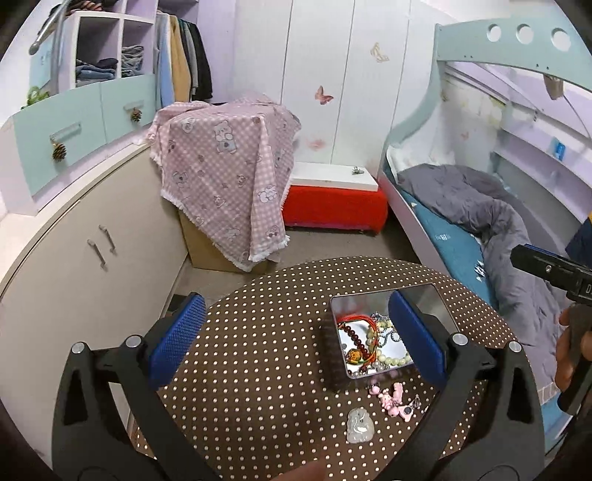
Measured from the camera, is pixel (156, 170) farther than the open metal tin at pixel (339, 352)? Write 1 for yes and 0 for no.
1

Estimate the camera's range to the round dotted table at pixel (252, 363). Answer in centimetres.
It's 22 centimetres away.

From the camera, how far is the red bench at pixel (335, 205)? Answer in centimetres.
That's 140 centimetres.

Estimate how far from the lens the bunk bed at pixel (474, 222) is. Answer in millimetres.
The camera is 907 millimetres from the bunk bed at pixel (474, 222).

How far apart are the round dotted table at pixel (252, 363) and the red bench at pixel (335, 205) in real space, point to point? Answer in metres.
approx 1.25 metres

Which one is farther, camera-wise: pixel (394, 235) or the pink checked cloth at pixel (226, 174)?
Pixel (394, 235), I'd say.

